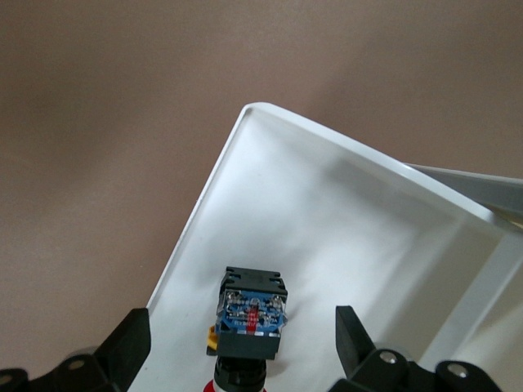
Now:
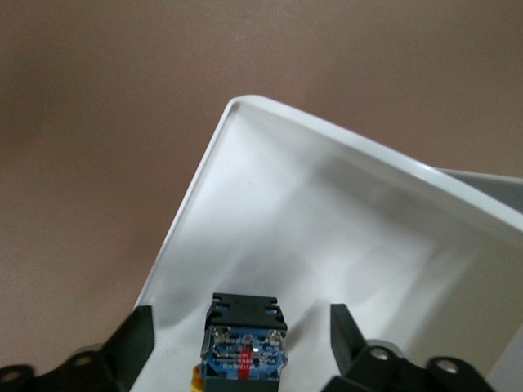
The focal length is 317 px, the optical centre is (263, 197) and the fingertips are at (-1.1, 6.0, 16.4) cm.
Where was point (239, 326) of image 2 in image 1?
[248, 290]
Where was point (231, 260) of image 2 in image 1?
[242, 238]
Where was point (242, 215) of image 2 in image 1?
[252, 200]
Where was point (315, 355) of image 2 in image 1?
[310, 322]
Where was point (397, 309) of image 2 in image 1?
[385, 285]
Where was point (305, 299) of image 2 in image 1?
[305, 275]
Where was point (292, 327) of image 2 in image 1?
[292, 297]
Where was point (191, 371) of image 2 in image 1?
[208, 329]
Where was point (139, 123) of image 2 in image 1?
[162, 122]
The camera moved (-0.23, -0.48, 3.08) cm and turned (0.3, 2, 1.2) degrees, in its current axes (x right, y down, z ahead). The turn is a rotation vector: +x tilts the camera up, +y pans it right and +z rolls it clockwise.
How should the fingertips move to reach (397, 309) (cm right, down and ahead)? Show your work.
Same point in image 1: (385, 285)
Lens distortion: small
With the camera's turn undone = (385, 285) rotated by (-0.3, -2, -1.2) degrees = (374, 283)
Parallax in y = 283 - 309 = -26 px
Pixels from centre = 283 - 197 = 86 px
Depth = (focal length * move down - pixels from centre * move ahead) / parallax = (317 * (-0.48) - 86 * 3.08) / (-26) = (-152.16 - 264.88) / (-26) = -417.04 / (-26) = 16.0 cm
Right of the camera = (x - centre x) * depth / focal length = (397 - 263) * 16.0 / 317 = 6.8 cm
Down from the camera = (y - centre y) * depth / focal length = (309 - 197) * 16.0 / 317 = 5.7 cm
From the fingertips = (right, down, depth) - fingertips = (6.8, 5.7, 16.0) - (-1.1, 6.0, 16.4) = (7.9, -0.3, -0.4) cm
Between the fingers? no
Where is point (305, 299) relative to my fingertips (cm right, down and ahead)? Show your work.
Same point in image 1: (305, 275)
Lens distortion: small
With the camera's turn undone = (305, 275) rotated by (-0.3, -2, -1.2) degrees = (295, 276)
Parallax in y = 276 - 299 = -23 px
Pixels from centre = 276 - 197 = 79 px
Depth = (focal length * move down - pixels from centre * move ahead) / parallax = (317 * (-0.48) - 79 * 3.08) / (-23) = (-152.16 - 243.32) / (-23) = -395.48 / (-23) = 17.2 cm
Right of the camera = (x - centre x) * depth / focal length = (305 - 263) * 17.2 / 317 = 2.3 cm
Down from the camera = (y - centre y) * depth / focal length = (299 - 197) * 17.2 / 317 = 5.5 cm
From the fingertips = (right, down, depth) - fingertips = (2.3, 5.5, 17.2) - (-1.1, 6.0, 16.4) = (3.4, -0.5, 0.8) cm
Between the fingers? maybe
